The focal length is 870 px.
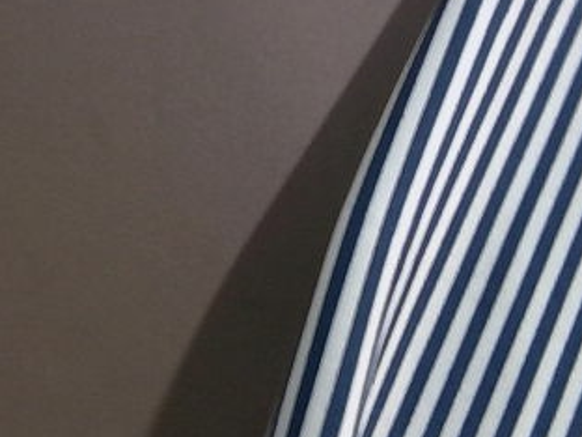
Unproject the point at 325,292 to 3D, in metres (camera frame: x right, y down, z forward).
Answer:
(0.007, 0.015, 0.174)

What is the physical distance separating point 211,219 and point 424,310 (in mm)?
53

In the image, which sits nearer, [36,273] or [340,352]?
[340,352]

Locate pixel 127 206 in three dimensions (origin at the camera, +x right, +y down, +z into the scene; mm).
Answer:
(-38, -3, 198)

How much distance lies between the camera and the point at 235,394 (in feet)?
0.663

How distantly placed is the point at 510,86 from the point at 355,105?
1.39 inches

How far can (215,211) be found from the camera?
0.657ft

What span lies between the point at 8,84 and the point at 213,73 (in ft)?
0.154

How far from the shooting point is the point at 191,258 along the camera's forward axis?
0.200m

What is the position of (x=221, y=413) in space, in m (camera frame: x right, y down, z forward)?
(-0.016, 0.045, 0.202)

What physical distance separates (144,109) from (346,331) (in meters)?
0.070

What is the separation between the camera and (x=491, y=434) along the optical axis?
206mm

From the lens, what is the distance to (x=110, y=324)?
19.9 cm

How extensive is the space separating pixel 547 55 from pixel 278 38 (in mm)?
62

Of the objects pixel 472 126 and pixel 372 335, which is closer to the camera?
pixel 372 335

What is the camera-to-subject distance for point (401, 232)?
0.182 metres

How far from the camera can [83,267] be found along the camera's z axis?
198 mm

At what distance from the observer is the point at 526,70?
0.200 metres

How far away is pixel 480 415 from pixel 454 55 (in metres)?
0.083

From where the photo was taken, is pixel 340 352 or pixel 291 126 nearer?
pixel 340 352

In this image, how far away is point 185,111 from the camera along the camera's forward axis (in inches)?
7.82
